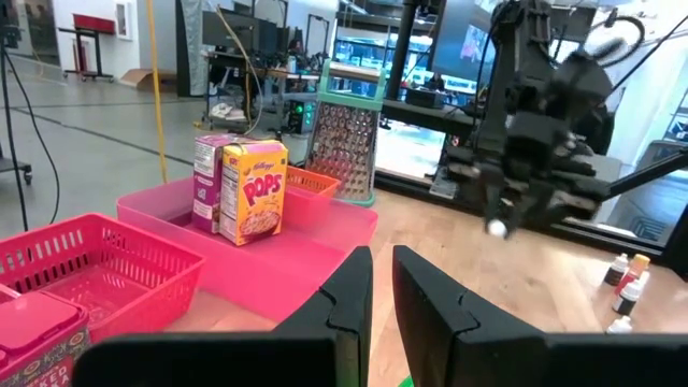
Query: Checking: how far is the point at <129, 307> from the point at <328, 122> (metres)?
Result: About 0.450m.
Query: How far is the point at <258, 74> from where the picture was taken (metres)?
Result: About 3.875m.
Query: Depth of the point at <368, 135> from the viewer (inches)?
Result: About 24.5in.
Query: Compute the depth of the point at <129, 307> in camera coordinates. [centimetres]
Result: About 24.7cm.
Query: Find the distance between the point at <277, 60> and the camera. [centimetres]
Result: About 390.8cm.
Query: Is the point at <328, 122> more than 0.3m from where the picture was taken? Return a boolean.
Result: True
